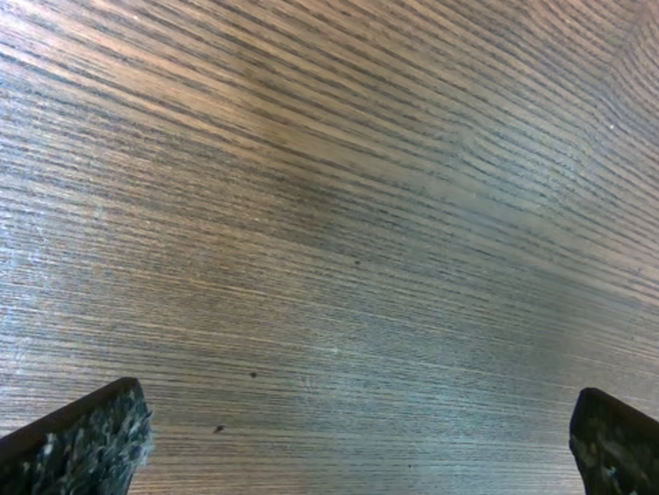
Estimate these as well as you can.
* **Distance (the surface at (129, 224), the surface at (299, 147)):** 4.4 centimeters
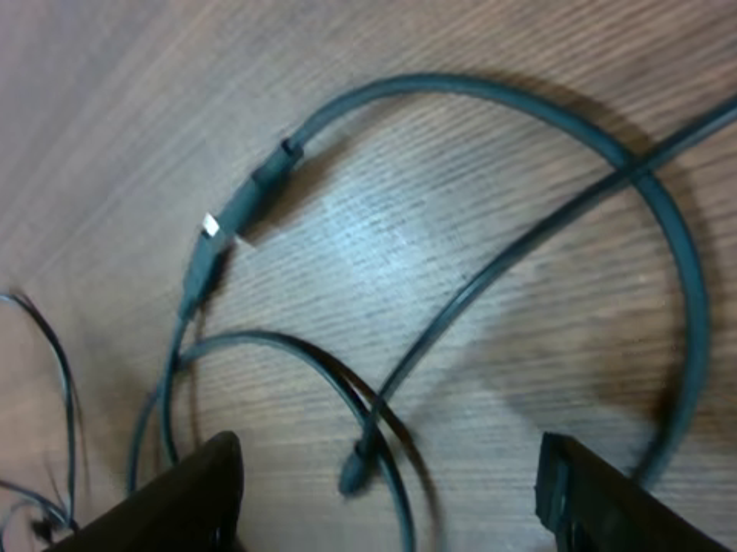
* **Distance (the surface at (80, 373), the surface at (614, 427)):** 25.0 centimeters
